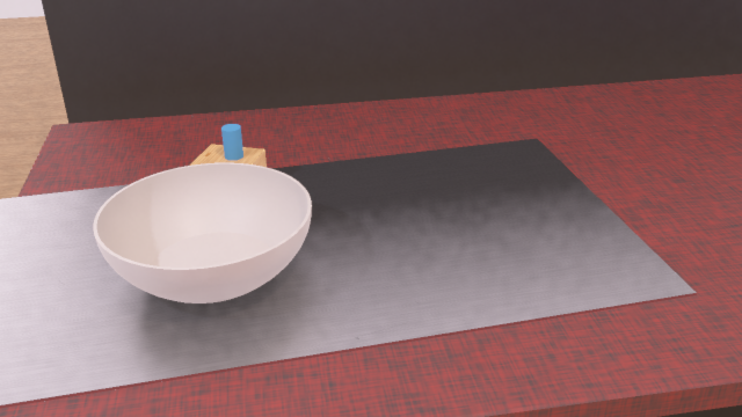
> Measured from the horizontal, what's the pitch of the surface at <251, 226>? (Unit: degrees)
41°
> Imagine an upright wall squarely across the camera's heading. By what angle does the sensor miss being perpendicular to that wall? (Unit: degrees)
60°
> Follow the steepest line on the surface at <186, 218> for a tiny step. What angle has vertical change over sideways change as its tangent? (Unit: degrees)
47°
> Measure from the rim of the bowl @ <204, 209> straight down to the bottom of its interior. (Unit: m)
0.06 metres
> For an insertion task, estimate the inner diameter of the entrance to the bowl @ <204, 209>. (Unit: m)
0.18 metres
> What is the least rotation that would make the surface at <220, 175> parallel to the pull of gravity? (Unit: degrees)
11°
